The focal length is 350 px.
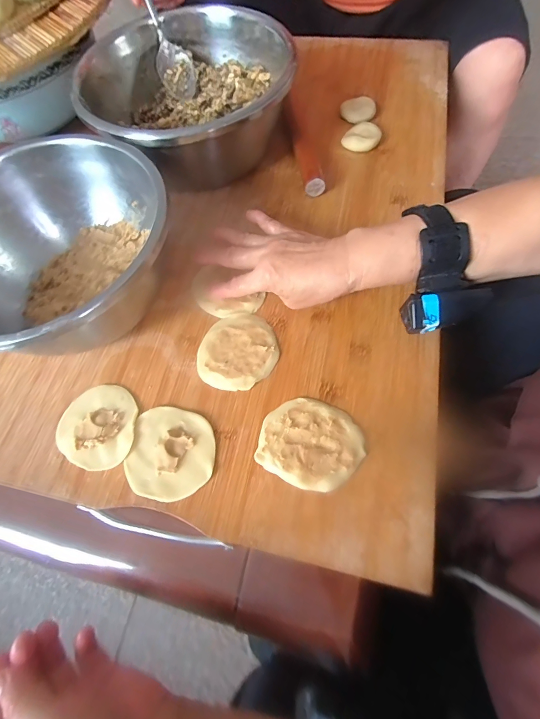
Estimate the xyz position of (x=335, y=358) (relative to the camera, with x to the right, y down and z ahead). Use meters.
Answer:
(0.063, -0.001, 0.340)

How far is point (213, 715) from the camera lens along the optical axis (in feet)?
0.77

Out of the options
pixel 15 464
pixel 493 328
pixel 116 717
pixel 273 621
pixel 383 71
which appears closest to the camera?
pixel 116 717

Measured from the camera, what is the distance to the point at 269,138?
45.5cm

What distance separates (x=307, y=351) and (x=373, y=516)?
0.15m

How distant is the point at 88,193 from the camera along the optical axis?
1.309ft

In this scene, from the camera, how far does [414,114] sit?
1.550 ft

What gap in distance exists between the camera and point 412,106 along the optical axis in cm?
48.3

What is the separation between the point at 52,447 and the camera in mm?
326

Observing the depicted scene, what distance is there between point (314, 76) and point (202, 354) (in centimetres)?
47.3

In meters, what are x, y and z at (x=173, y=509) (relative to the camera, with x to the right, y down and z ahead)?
(-0.080, 0.125, 0.293)

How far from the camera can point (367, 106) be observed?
0.47m

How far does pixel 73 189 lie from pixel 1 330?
0.583 ft

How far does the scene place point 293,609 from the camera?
0.930 feet

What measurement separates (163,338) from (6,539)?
0.766 feet

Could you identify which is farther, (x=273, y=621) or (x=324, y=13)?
(x=324, y=13)

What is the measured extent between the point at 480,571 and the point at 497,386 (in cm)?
21.1

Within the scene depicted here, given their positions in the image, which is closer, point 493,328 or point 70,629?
point 493,328

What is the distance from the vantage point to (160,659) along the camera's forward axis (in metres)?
0.64

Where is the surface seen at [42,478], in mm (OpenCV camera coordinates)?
(-203, 106, 314)

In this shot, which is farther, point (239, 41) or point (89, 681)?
point (239, 41)

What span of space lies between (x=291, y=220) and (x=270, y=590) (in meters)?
0.38

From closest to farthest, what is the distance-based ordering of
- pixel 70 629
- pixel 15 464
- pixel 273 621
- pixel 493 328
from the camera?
pixel 273 621 → pixel 15 464 → pixel 493 328 → pixel 70 629
